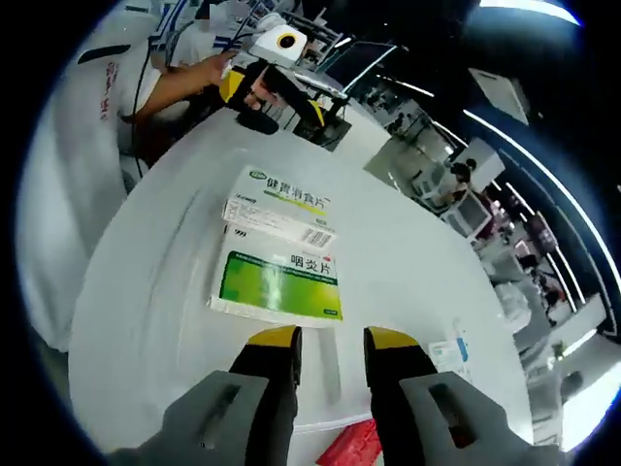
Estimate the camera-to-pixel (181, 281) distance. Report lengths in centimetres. 14.9
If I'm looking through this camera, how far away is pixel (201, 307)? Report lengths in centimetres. 14.8
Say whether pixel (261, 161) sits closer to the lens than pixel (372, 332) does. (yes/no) no
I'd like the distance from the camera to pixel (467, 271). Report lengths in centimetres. 60.6
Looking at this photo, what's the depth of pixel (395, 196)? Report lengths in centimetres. 60.1
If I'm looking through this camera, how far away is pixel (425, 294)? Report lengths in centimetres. 35.5
